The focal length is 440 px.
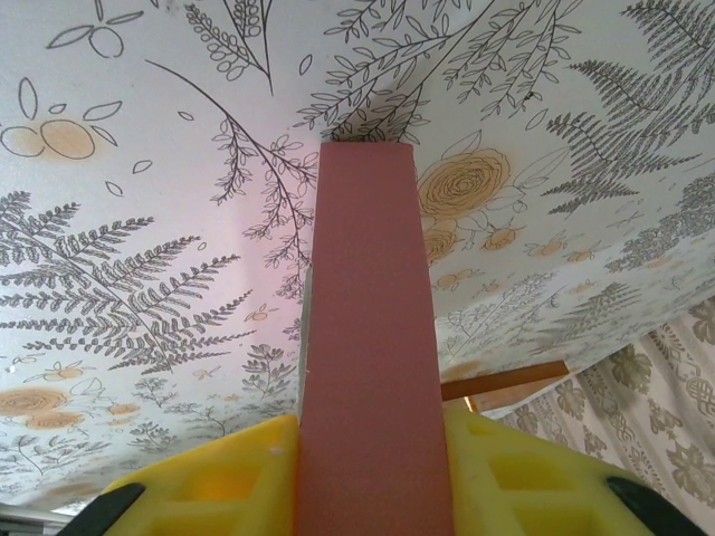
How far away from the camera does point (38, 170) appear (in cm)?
11.5

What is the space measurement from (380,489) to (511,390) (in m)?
0.470

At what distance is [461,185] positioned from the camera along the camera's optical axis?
0.171m

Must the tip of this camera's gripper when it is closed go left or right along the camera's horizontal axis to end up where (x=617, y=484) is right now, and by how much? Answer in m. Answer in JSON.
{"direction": "right", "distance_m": 0.034}

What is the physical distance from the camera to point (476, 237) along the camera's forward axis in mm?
209

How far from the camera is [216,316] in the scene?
0.208m

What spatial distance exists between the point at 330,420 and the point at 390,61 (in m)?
0.091

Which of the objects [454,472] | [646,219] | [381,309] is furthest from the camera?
[646,219]

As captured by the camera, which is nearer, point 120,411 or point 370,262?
point 370,262

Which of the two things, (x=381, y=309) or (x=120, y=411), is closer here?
(x=381, y=309)

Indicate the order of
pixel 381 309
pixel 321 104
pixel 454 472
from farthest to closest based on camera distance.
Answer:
pixel 321 104 → pixel 381 309 → pixel 454 472

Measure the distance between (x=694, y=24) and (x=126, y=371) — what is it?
11.09 inches

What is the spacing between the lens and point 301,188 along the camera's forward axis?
14.8 cm

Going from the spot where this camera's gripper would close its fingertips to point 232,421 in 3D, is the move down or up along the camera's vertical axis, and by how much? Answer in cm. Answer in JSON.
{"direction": "down", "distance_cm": 9.6}

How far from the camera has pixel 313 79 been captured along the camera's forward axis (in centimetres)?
11.4

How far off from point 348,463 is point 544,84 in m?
0.126

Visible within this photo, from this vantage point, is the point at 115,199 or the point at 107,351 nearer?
the point at 115,199

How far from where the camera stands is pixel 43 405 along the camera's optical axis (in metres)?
0.243

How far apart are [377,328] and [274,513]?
0.131 feet

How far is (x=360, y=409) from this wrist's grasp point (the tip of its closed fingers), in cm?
1.5

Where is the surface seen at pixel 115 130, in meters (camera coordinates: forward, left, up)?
(0.111, 0.063, 0.036)

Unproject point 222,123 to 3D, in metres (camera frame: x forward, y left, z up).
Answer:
(0.118, 0.038, 0.040)

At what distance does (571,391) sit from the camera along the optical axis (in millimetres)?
687

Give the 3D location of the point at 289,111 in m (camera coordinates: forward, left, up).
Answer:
(0.120, 0.020, 0.044)

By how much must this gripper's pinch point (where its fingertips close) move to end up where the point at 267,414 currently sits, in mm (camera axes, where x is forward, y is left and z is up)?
(287, 84, -94)

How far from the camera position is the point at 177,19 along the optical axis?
93 millimetres

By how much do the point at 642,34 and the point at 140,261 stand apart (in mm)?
181
